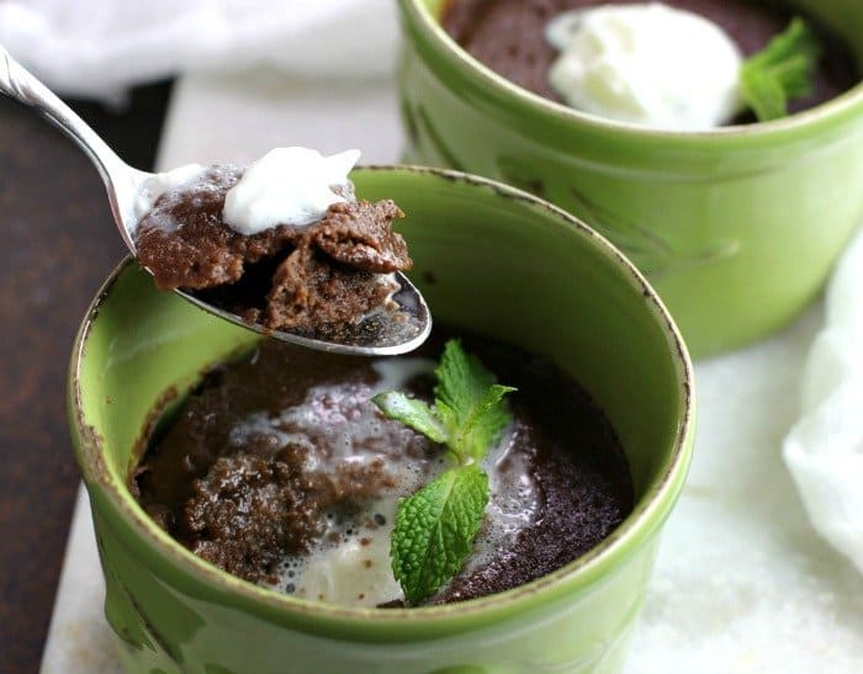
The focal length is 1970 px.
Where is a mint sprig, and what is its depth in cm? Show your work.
Position in the image: (459, 486)
Edge pixels: (422, 601), (466, 353)
Size in pixels = sqrt((466 - 422)^2 + (601 - 353)^2) = 252 px
Actual size ≈ 4.2 cm
Depth = focal length * actual size / size in pixels = 1970 * 4.2 / 252 = 32.8 cm
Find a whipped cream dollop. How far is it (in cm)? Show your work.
Position in the image: (287, 189)
Edge pixels: (222, 216), (359, 157)
Size in pixels = sqrt((359 - 222)^2 + (216 - 157)^2) = 149 px
Actual size ≈ 2.4 cm
Depth = focal length * actual size / size in pixels = 1970 * 2.4 / 149 = 31.7 cm
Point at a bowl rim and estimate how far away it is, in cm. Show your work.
Position in the image: (403, 619)
Edge pixels: (112, 520), (689, 441)
Size in pixels = sqrt((689 - 112)^2 + (520 - 441)^2) = 582 px
Actual size ≈ 8.6 cm
Depth = focal length * actual size / size in pixels = 1970 * 8.6 / 582 = 29.1 cm
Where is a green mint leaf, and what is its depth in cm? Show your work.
Position in the image: (437, 530)
Edge pixels: (404, 596), (472, 465)
Size in pixels = sqrt((472 - 404)^2 + (596 - 465)^2) = 148 px
Actual size ≈ 2.4 cm
Depth = focal length * actual size / size in pixels = 1970 * 2.4 / 148 = 31.9 cm
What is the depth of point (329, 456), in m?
0.347
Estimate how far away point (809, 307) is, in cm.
44.1
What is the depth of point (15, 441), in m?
0.422
